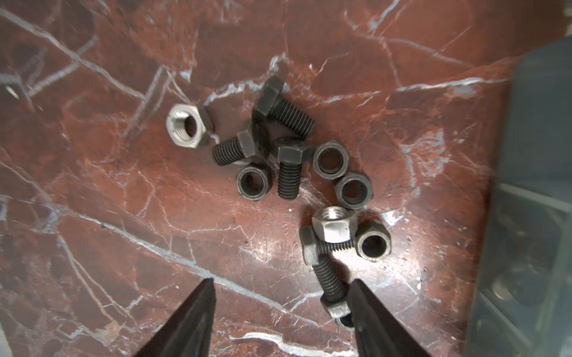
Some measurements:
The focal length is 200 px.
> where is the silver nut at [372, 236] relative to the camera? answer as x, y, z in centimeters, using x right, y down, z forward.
(5.9, 3.7, 13.5)
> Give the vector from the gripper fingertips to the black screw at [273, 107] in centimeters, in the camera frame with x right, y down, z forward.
(-0.6, -8.6, 1.4)
